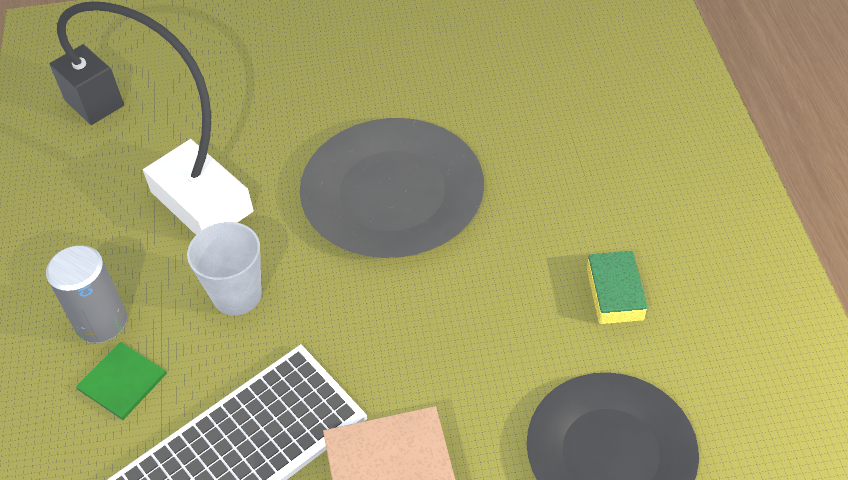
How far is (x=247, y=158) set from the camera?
4.933 feet

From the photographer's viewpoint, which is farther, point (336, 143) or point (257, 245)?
point (336, 143)

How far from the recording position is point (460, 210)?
1.415m

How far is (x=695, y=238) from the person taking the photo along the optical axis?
1.388 metres

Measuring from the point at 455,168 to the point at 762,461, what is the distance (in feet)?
1.829

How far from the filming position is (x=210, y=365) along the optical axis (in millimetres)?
1294

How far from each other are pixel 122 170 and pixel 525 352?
63.5 cm

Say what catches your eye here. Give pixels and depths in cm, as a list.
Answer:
- sponge (616, 287): 130.7 cm
- tile (121, 380): 127.7 cm

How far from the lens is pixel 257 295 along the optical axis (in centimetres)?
133.2

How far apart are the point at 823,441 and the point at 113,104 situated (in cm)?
107.0

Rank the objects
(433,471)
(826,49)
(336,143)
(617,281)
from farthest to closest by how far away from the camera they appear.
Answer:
(826,49) → (336,143) → (617,281) → (433,471)

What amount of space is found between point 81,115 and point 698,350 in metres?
0.940

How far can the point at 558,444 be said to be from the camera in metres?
1.206

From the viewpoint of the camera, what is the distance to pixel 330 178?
1.463 metres

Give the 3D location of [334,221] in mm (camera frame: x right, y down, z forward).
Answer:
(-120, -25, 1413)

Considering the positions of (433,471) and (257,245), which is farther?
(257,245)

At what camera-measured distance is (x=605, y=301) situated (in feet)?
4.247

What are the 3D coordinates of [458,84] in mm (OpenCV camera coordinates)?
(52, -233, 1581)
